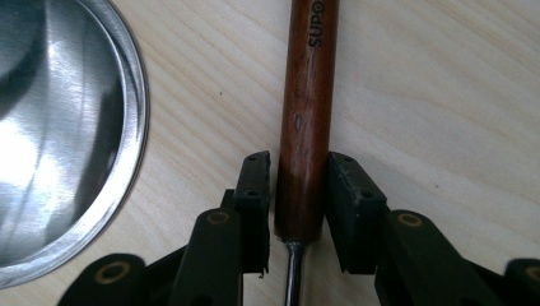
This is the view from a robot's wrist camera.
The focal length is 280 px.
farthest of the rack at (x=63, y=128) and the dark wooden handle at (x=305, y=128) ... The rack
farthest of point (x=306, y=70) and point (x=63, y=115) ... Point (x=63, y=115)
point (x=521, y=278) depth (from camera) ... 5.3 centimetres
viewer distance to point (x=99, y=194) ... 12.0 centimetres
